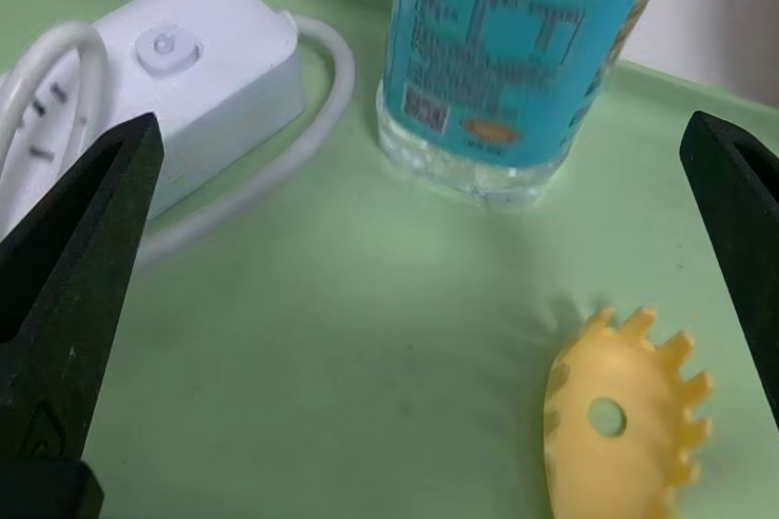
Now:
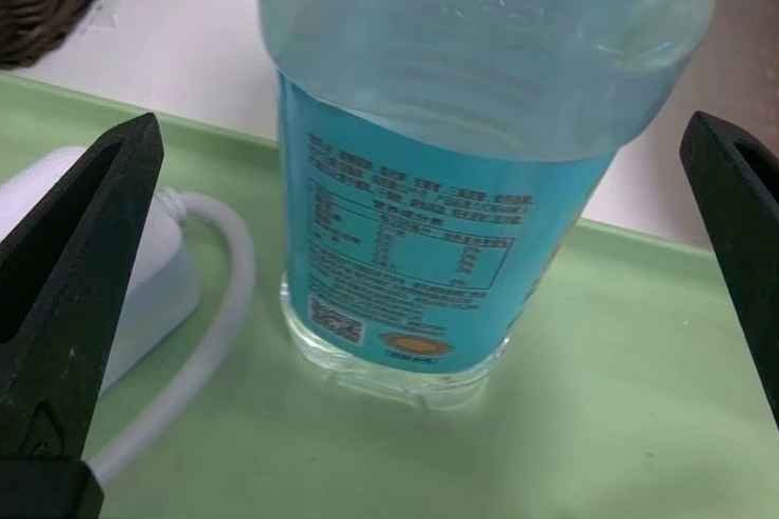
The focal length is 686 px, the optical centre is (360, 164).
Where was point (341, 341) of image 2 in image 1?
[427, 132]
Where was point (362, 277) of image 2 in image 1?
[454, 57]
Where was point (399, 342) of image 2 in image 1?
[476, 128]
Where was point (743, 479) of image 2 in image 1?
hidden
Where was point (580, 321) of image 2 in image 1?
[633, 157]
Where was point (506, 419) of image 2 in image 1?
[558, 225]
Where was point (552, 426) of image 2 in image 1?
[597, 235]
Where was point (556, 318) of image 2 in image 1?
[611, 152]
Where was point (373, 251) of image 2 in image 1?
[467, 26]
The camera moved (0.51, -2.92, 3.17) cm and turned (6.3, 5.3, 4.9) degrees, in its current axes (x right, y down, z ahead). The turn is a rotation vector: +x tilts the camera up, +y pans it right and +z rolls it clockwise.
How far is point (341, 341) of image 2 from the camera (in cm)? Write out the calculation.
Match in image 1: (427, 132)
Lens distortion: small
With the camera's turn undone = (427, 132) rotated by (-6.3, -5.3, -4.9) degrees = (364, 205)
Disparity in y = 205 - 341 = -136 px
Pixels from centre = 205 - 164 = 41 px
Depth = (focal length * move down - pixels from centre * move ahead) / disparity = (686 * (-2.92) - 41 * 3.17) / (-136) = (-2003.12 - 129.97) / (-136) = -2133.09 / (-136) = 15.7 cm
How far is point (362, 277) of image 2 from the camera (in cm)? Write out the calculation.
Match in image 1: (454, 57)
Lens distortion: small
With the camera's turn undone = (454, 57) rotated by (-6.3, -5.3, -4.9) degrees = (383, 129)
Disparity in y = 129 - 277 = -148 px
Pixels from centre = 129 - 164 = -35 px
Depth = (focal length * move down - pixels from centre * move ahead) / disparity = (686 * (-2.92) - (-35) * 3.17) / (-148) = (-2003.12 - (-110.95)) / (-148) = -1892.17 / (-148) = 12.8 cm
